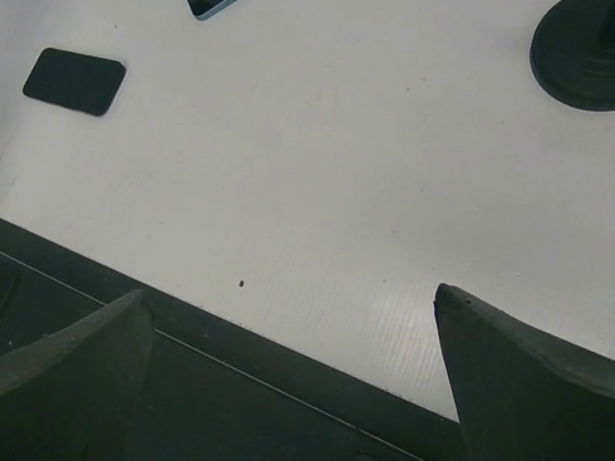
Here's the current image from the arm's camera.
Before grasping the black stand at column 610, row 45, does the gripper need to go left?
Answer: No.
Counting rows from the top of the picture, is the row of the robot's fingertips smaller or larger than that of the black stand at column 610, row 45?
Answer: Larger.
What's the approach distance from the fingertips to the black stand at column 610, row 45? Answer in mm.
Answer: 281
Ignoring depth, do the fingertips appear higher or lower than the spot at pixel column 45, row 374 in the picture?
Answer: Higher.
